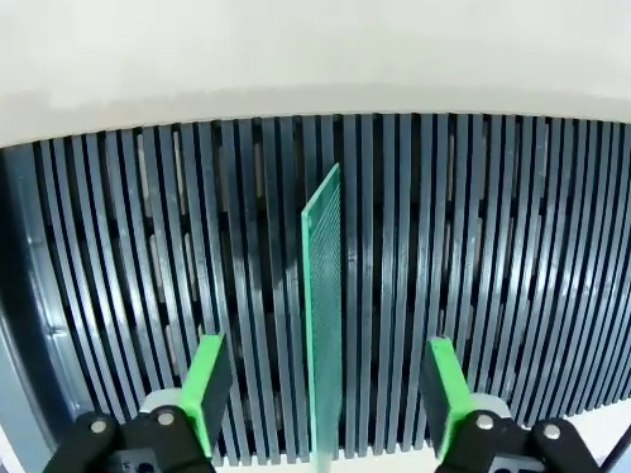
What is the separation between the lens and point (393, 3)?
17.9 centimetres

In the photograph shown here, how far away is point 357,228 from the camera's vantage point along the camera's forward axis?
0.191 m

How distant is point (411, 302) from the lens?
0.207 metres

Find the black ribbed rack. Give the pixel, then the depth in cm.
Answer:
[105, 243], 18.0 cm

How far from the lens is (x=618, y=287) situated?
0.214 m

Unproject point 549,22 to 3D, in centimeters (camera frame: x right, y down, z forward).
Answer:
(11.6, -10.6, 18.5)

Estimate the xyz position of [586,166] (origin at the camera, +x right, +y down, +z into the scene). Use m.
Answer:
(0.132, -0.034, 0.191)

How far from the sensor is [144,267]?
185 millimetres

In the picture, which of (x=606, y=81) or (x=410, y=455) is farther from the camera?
(x=410, y=455)

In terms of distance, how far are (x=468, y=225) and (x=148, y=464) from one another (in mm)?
158

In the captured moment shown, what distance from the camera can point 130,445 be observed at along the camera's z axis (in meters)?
0.089

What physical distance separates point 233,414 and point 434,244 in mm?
130

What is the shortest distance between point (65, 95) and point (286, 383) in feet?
0.563

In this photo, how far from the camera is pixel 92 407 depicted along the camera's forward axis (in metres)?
0.205

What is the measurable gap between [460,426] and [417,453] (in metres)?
0.184

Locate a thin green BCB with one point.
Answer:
[321, 295]

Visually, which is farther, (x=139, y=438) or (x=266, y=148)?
(x=266, y=148)

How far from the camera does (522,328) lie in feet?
0.711

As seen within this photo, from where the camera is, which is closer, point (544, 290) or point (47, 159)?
point (47, 159)
